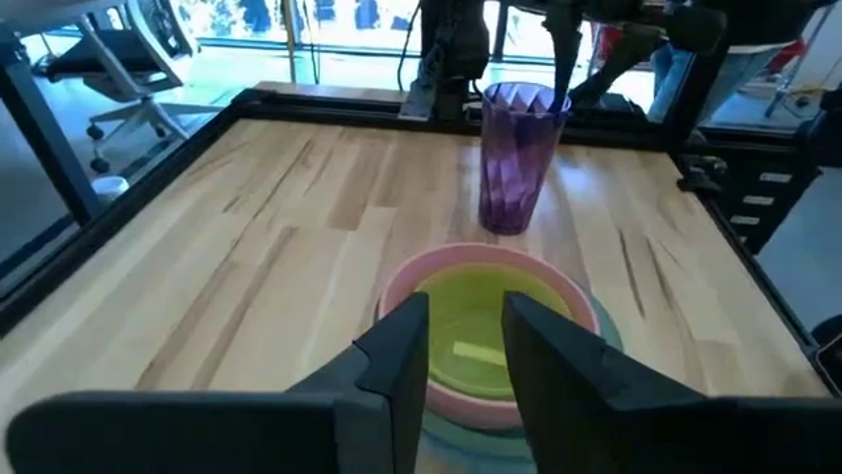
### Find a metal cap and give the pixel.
I'd need a view that shows the metal cap, and this one doesn't.

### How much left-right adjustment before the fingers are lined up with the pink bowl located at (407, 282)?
Left 2.4 cm.

